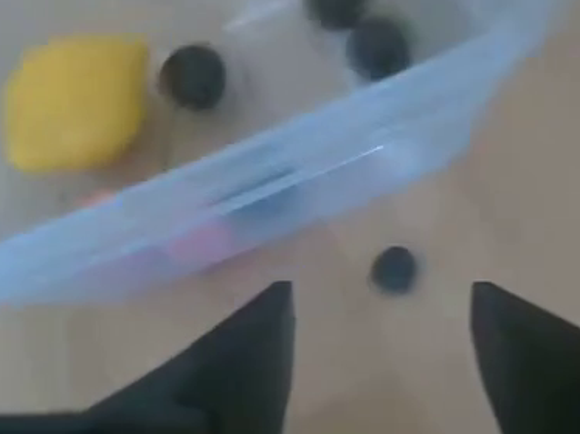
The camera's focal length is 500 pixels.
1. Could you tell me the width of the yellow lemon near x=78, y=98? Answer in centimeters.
5.6cm
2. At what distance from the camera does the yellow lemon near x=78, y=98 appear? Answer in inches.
7.3in
